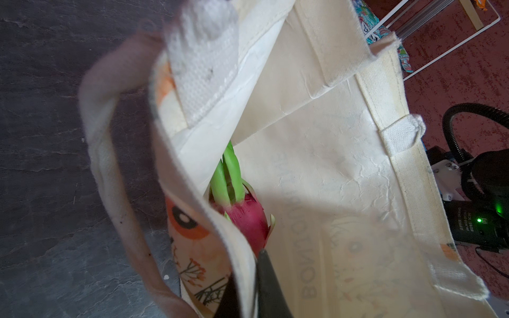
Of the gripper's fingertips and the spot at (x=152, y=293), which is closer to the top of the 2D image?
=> the gripper's fingertips
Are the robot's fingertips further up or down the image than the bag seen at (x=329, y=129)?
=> down
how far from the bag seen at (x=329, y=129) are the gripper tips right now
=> ~19.1 cm
